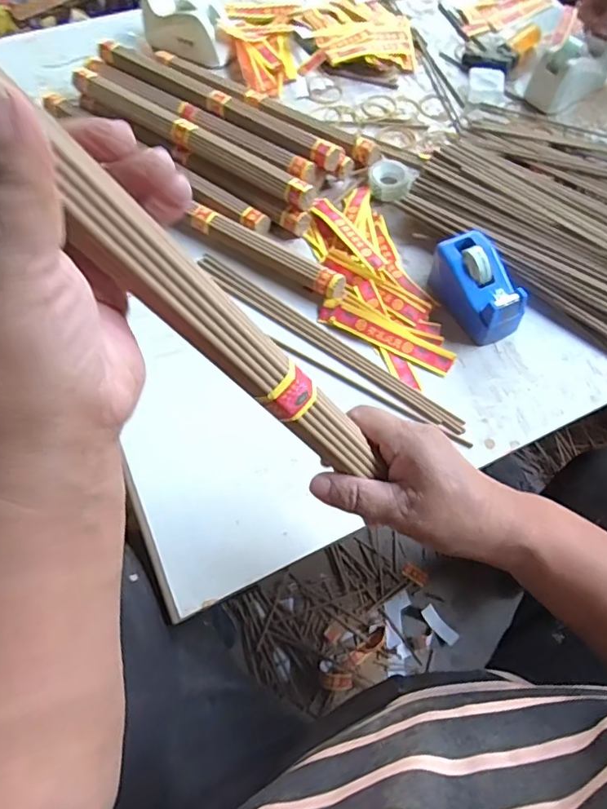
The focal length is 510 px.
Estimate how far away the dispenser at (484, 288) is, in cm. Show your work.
Edge pixels: (442, 240), (509, 335)
Physical span: about 11.3 cm
Span in pixels = sqrt((509 - 442)^2 + (335 - 240)^2) = 116 px
Distance = focal length * physical span / span in pixels = 510 * 11.3 / 116 = 49.7 cm
